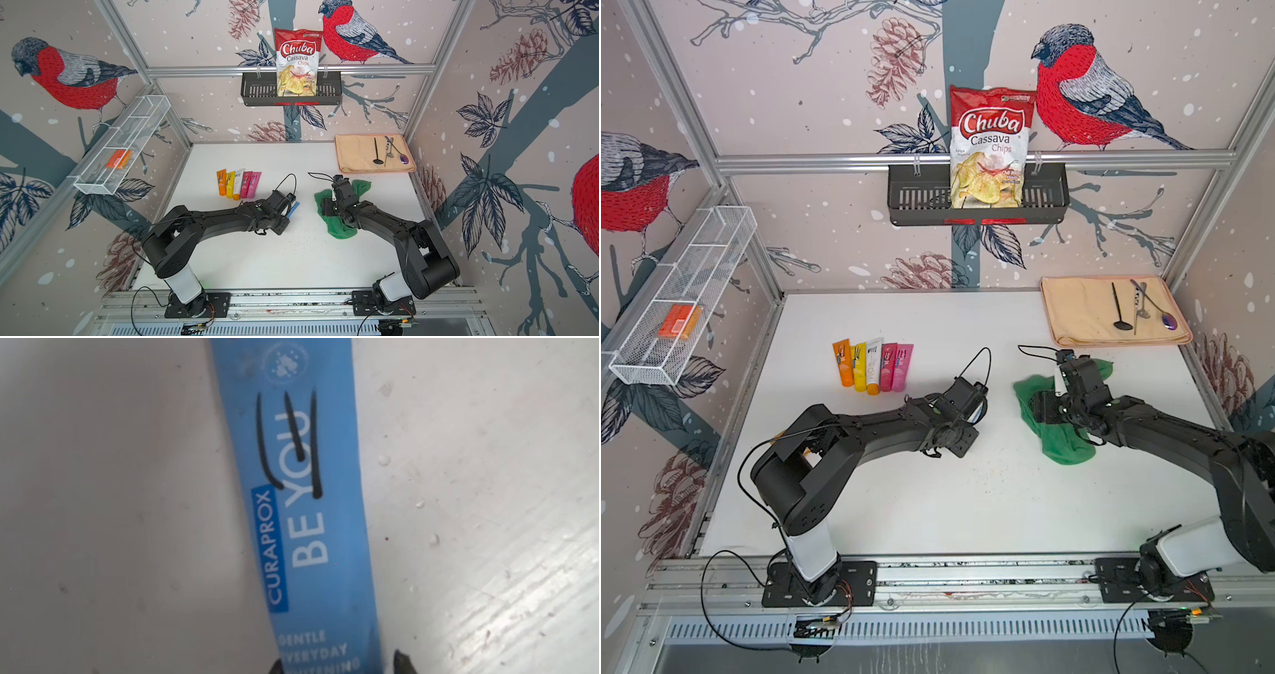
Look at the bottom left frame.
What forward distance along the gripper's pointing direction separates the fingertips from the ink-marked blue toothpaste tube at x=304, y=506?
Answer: 0.5 inches more.
